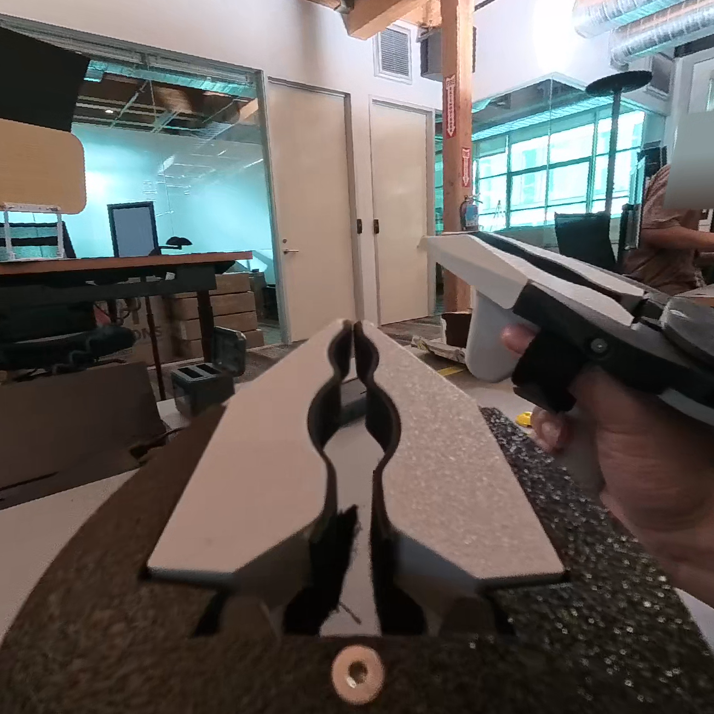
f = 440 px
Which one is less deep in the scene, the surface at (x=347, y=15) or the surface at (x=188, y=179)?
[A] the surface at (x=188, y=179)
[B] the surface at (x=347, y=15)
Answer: [A]
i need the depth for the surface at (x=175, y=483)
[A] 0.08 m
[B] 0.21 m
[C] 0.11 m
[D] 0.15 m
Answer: [A]
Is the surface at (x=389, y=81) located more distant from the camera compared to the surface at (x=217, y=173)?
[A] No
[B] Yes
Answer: [B]
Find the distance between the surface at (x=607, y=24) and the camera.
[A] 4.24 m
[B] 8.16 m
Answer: [A]
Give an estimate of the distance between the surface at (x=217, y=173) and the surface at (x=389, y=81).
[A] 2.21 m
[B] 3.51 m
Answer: [A]
